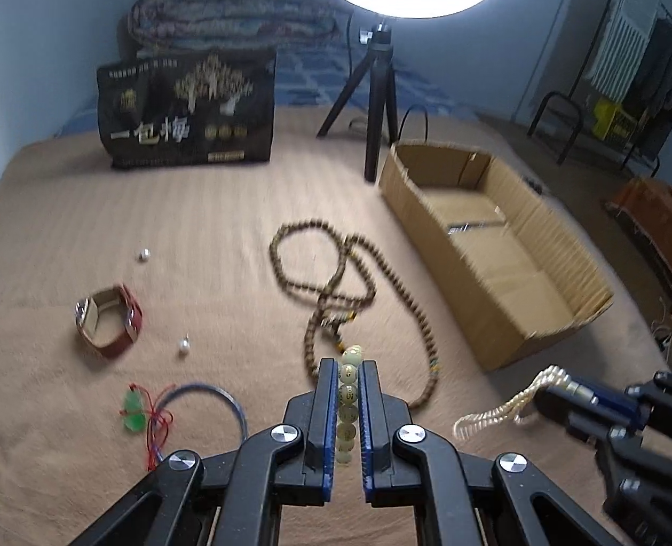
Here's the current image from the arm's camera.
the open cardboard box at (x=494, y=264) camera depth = 33.1 cm.
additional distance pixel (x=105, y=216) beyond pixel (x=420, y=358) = 5.1 cm.
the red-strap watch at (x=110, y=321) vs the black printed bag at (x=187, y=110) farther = The black printed bag.
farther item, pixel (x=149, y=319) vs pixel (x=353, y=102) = Pixel (x=353, y=102).
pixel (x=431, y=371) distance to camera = 24.3 cm.
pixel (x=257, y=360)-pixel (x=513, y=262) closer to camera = Pixel (x=257, y=360).
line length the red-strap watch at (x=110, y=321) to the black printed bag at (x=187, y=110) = 26.1 cm.
